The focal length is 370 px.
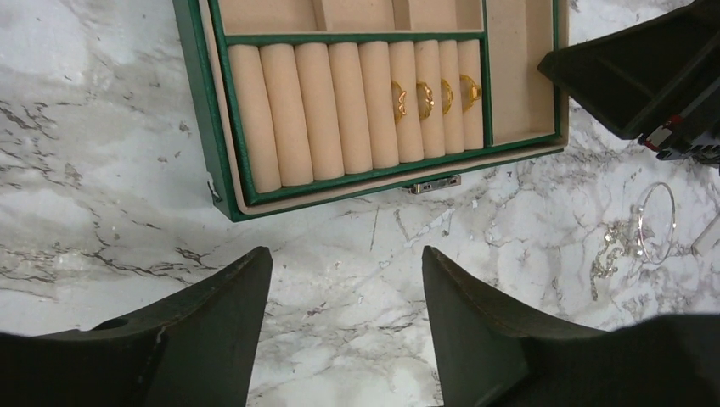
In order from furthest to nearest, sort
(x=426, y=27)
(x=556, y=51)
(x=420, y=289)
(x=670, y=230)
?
(x=670, y=230) → (x=420, y=289) → (x=556, y=51) → (x=426, y=27)

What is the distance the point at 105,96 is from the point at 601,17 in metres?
0.420

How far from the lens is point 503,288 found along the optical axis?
1.103 feet

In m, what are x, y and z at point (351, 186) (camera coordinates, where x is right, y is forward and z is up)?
(-0.006, 0.181, 0.011)

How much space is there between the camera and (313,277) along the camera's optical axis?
0.793 ft

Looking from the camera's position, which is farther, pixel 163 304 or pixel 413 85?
pixel 413 85

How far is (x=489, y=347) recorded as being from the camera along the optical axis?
73 mm

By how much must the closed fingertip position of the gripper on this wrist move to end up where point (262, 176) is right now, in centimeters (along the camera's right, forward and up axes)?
(-3.7, 1.1, 3.2)

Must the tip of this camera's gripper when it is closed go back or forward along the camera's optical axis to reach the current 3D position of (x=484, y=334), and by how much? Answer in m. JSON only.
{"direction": "back", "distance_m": 0.073}

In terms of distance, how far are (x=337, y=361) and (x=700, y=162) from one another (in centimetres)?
56.0

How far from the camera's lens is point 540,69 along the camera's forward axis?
0.797ft

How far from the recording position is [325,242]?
0.243 meters

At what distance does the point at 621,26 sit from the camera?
14.62 inches

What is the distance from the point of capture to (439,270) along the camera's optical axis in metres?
0.117

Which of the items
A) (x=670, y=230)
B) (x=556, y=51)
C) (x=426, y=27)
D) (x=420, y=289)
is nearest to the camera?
(x=426, y=27)

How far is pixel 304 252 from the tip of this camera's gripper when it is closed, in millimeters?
93

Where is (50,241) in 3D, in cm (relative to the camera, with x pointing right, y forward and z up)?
(-14.9, 17.3, -1.6)

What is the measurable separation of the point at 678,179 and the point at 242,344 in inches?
23.00

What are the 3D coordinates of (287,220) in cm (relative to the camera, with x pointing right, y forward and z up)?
(-4.7, 22.8, -0.8)

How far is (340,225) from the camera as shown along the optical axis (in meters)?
0.246

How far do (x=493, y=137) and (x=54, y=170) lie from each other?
0.234 meters

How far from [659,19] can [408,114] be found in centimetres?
13.7

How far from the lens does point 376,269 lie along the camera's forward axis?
0.265 metres

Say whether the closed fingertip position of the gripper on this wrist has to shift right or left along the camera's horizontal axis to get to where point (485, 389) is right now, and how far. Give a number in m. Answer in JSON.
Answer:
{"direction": "right", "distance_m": 0.032}

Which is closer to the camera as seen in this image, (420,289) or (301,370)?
(301,370)

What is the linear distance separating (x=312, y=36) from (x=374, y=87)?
0.038 meters

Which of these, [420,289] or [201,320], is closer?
[201,320]
